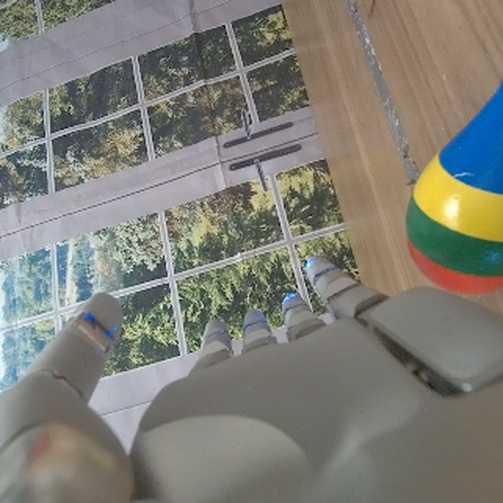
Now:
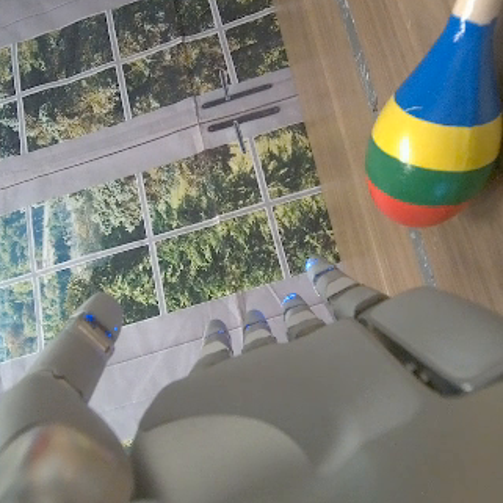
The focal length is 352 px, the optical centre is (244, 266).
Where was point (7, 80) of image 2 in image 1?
[37, 124]
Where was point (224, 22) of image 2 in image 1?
[246, 65]
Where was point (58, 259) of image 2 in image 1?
[81, 297]
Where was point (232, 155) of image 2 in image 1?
[254, 193]
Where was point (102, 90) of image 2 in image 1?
[127, 131]
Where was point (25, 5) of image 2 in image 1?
[57, 54]
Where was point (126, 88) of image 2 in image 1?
[150, 129]
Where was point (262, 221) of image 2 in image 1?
[284, 259]
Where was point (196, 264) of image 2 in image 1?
[217, 303]
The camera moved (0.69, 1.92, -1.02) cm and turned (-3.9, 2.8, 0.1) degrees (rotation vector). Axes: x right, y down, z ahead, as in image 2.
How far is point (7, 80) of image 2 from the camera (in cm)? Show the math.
Match in image 1: (37, 124)
Lens distortion: small, but non-square pixels can throw off triangulation
Estimated depth: about 67.2 cm
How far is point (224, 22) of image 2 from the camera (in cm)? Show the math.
Match in image 1: (246, 65)
Lens distortion: small, but non-square pixels can throw off triangulation
Estimated depth: about 64.0 cm
